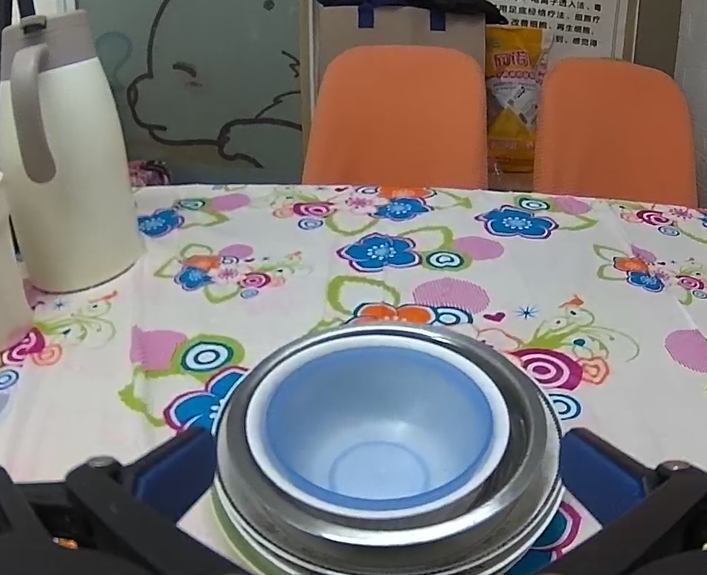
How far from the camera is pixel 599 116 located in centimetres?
98.5

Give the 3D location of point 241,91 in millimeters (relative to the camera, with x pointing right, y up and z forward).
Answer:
(-357, 612, 1584)

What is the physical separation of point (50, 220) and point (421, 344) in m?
0.36

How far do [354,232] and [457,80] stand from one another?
1.930 ft

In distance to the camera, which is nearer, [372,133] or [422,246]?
[422,246]

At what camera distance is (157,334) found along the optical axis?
1.323ft

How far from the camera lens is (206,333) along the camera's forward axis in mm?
404

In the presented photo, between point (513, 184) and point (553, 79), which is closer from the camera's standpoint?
point (553, 79)

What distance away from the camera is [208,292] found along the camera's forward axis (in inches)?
18.05

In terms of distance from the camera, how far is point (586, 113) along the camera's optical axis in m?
0.99

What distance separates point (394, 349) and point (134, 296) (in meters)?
0.28

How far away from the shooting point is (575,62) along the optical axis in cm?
97.8

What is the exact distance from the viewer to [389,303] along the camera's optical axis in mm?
435

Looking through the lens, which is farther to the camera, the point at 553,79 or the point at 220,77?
the point at 220,77

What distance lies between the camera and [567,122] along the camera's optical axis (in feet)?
3.26

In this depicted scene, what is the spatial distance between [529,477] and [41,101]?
0.45m

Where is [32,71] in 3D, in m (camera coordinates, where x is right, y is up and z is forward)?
(-0.249, 0.165, 0.335)

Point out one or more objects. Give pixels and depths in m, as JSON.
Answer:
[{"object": "blue bowl", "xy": [379, 435], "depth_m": 0.274}]
